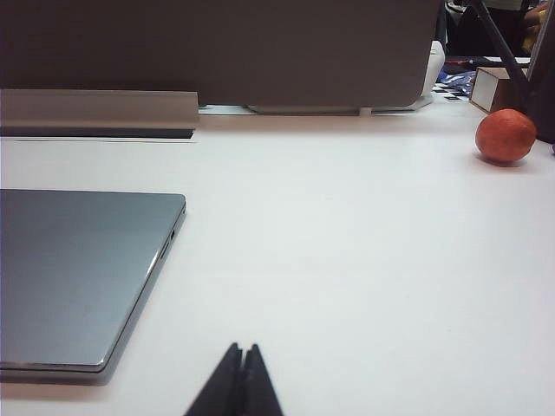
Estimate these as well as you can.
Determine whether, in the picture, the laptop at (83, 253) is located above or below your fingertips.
Above.
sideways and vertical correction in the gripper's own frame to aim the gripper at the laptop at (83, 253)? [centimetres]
17.0 cm to the left / 13.5 cm down.
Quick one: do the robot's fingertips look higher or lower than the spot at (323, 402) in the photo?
Higher.
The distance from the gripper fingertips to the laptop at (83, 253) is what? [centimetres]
~30.2 cm.
